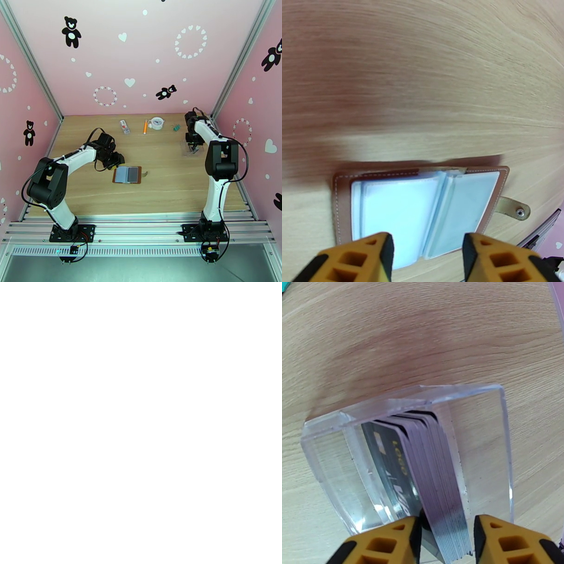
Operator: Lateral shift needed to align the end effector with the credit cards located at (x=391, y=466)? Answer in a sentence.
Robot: Laterally, the credit cards located at (x=391, y=466) lies away from the gripper tips by 2.9 cm to the left.
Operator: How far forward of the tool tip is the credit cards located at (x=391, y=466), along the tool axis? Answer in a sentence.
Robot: To be level with the credit cards located at (x=391, y=466), the gripper must still advance 1.8 cm.
